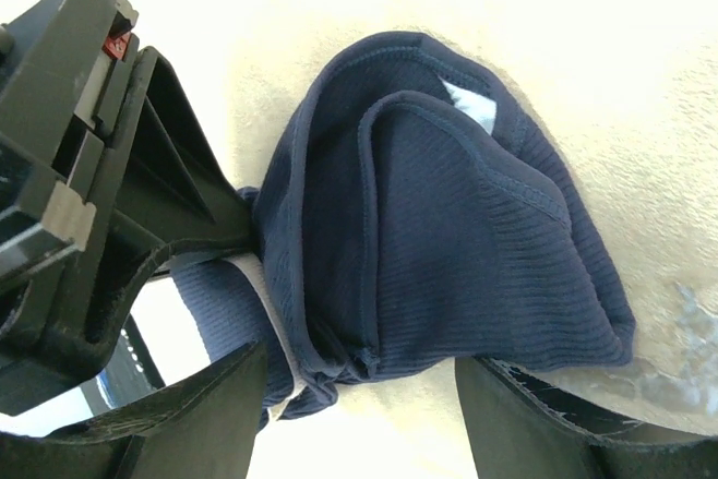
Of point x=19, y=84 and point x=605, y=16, point x=19, y=84 is higher.
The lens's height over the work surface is 13 centimetres.
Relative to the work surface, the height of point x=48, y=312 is 10 centimetres.
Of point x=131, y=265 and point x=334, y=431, point x=131, y=265 is higher.
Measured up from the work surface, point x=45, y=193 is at 10 centimetres.
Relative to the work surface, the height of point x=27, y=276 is 11 centimetres.
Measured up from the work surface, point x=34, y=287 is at 11 centimetres.
